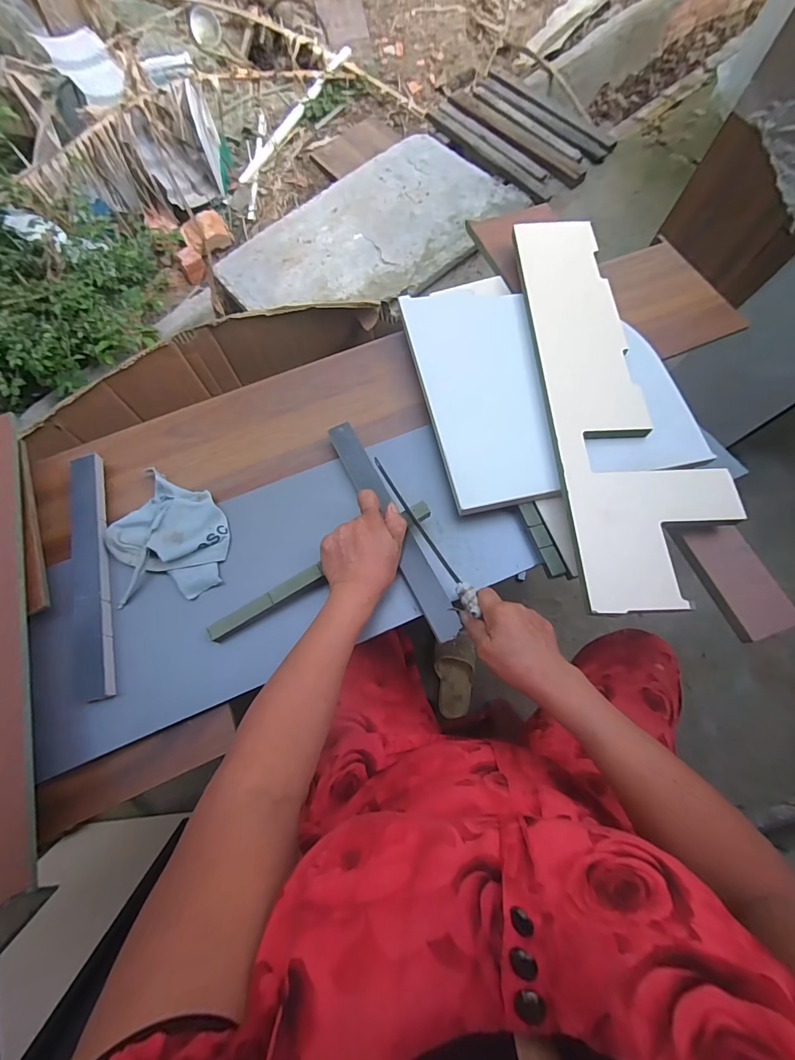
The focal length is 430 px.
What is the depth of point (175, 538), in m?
0.503
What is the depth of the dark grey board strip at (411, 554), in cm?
51.8
